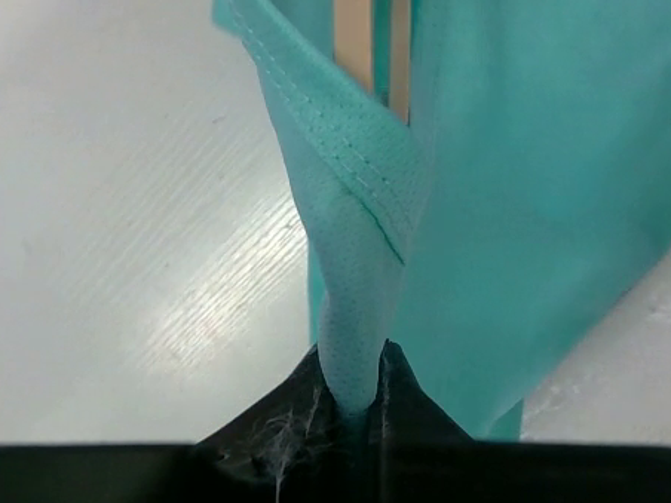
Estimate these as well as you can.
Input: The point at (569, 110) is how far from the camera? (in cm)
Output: About 32.5 cm
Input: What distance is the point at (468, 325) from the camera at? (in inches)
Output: About 13.4 in
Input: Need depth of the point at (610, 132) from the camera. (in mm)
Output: About 324 mm
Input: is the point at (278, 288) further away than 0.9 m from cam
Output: No
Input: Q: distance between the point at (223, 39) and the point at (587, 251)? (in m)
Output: About 0.251 m
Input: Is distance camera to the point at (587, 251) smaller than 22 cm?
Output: No
